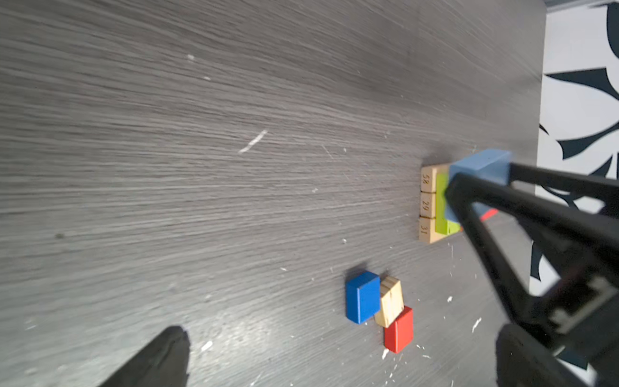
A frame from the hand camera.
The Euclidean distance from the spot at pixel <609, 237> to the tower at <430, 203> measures 8.9 inches.
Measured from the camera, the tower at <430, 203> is 13.0 inches away.
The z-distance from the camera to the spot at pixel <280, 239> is 8.8 inches.
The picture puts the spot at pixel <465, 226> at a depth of 6.0 inches.
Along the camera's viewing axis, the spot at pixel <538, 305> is 5.0 inches out.
